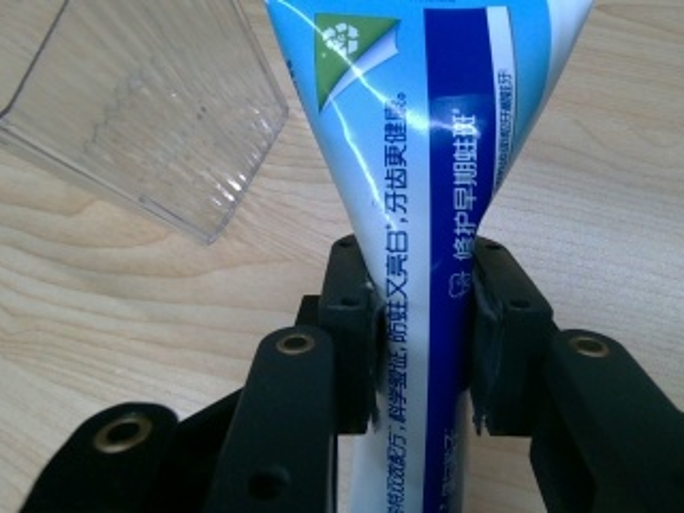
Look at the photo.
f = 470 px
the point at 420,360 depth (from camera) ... 3 in
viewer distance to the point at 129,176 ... 6 in
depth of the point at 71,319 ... 9 in
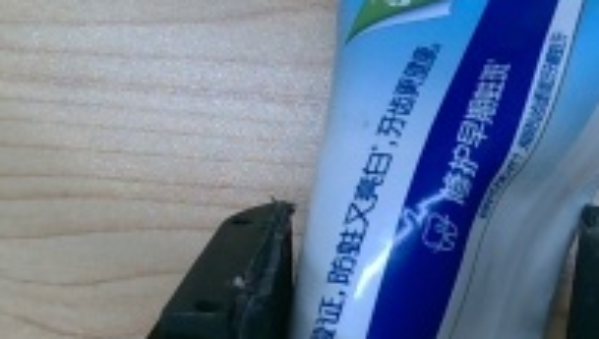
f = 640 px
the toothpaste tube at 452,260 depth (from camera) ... 3 in
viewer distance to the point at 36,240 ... 5 in
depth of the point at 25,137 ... 5 in
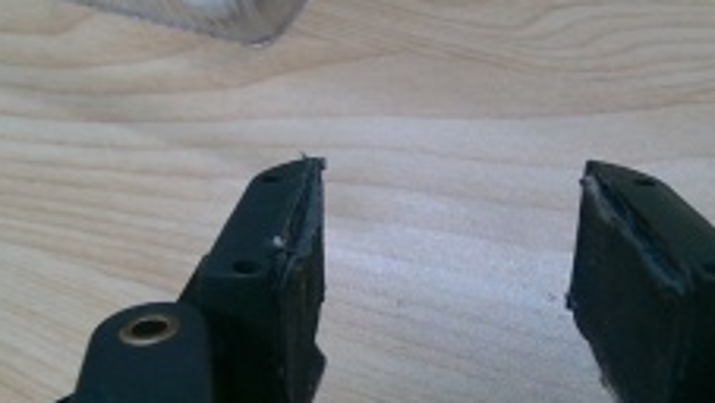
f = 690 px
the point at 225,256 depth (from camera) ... 3 in
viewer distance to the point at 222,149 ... 8 in
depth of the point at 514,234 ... 6 in
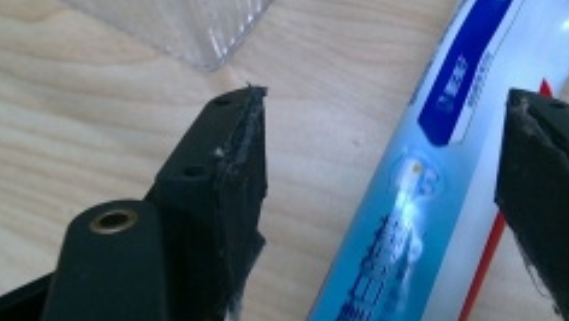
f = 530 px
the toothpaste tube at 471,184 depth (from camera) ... 6 in
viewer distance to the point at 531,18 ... 6 in
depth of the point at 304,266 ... 7 in
